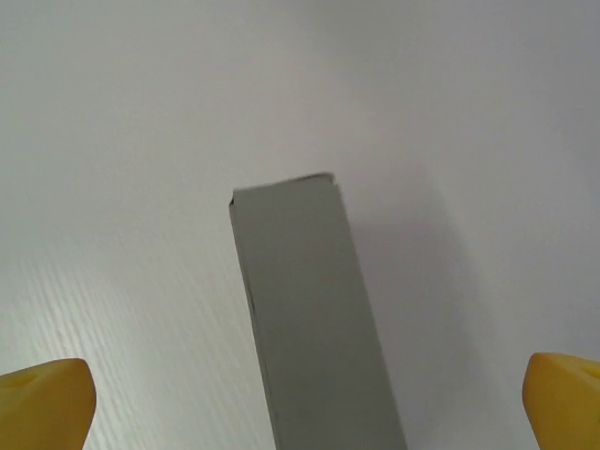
Operator: What's the range from the camera to pixel (571, 265)? Tell me briefly.
Robot: It's roughly 26.1 cm from the lens.
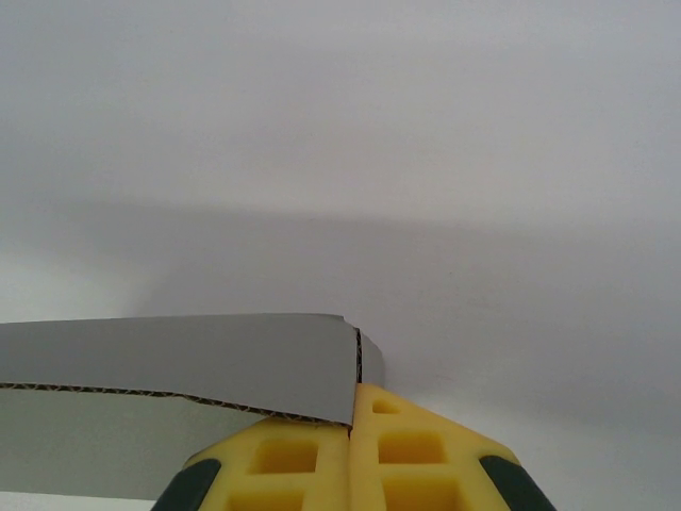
Operator: What's the range from the camera to pixel (102, 235)? Tell me briefly.
Robot: It's roughly 24.6 cm from the lens.
